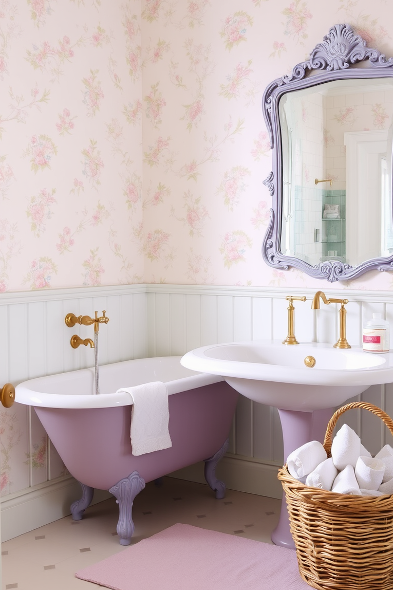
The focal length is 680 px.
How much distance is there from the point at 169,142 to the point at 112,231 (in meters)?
0.56

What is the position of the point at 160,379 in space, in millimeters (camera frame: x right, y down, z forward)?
(-182, 428, 3445)

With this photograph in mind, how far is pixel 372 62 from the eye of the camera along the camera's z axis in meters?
2.90

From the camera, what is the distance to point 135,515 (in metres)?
3.07

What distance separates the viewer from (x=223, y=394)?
10.3 ft

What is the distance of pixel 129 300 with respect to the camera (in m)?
3.61

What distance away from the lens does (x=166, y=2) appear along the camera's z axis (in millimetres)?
3551

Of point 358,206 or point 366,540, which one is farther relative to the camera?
point 358,206

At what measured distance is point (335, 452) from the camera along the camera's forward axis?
238 cm

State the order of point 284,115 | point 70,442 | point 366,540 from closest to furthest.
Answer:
point 366,540 < point 70,442 < point 284,115

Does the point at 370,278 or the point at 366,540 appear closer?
the point at 366,540

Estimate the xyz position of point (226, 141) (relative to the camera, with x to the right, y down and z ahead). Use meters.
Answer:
(0.15, -0.77, 3.39)

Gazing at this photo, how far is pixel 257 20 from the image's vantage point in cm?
325

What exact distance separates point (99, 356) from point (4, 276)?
0.71 m

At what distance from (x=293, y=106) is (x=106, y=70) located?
3.20ft

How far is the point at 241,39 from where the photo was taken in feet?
10.8

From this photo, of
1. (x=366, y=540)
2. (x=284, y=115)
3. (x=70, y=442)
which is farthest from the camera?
(x=284, y=115)

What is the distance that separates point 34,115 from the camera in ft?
9.91

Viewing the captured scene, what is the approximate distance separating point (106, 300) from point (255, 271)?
770 mm

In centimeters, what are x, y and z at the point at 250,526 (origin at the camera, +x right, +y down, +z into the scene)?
(23, 100, 292)

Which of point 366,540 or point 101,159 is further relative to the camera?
point 101,159

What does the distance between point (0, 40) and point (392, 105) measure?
166cm

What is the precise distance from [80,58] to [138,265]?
109 cm
